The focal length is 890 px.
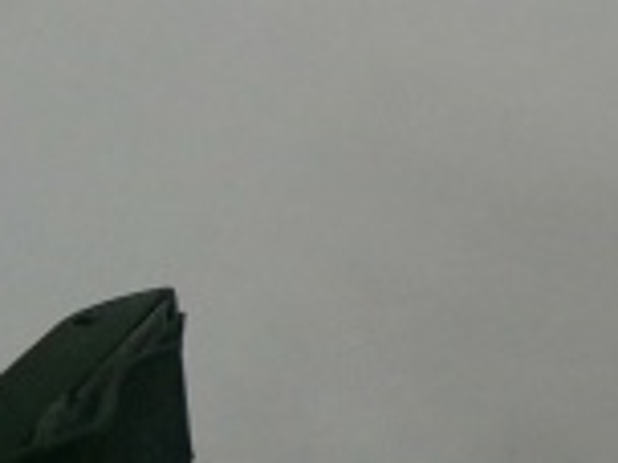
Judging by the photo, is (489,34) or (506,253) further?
(489,34)

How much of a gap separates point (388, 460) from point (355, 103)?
85mm

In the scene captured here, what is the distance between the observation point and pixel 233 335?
6.46 inches

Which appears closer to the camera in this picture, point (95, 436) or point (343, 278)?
point (95, 436)

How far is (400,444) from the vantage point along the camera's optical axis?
145 millimetres

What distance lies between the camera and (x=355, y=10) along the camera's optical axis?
217 millimetres

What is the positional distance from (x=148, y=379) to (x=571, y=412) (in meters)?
0.083

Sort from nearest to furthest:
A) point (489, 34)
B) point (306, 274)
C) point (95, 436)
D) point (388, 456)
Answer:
1. point (95, 436)
2. point (388, 456)
3. point (306, 274)
4. point (489, 34)

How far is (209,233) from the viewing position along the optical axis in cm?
18.0

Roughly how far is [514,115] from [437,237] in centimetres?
3.7

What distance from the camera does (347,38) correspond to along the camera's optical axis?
211mm

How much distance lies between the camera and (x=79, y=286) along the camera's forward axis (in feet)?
0.580

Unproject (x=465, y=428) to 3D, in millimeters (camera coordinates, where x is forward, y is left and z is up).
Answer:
(144, -26, -33)

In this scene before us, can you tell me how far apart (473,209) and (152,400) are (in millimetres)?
100

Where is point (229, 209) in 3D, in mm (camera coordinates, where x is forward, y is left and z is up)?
(183, 15, 4)

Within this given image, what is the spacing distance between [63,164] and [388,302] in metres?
0.079

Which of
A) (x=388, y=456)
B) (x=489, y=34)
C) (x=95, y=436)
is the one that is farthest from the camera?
(x=489, y=34)

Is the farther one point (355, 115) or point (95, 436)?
point (355, 115)

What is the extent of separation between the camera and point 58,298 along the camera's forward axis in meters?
0.176

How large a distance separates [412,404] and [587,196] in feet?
0.186

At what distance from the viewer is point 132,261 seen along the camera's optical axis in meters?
0.179

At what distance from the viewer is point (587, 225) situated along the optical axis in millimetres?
167

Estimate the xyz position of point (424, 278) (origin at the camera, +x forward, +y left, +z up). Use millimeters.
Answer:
(165, -22, -9)
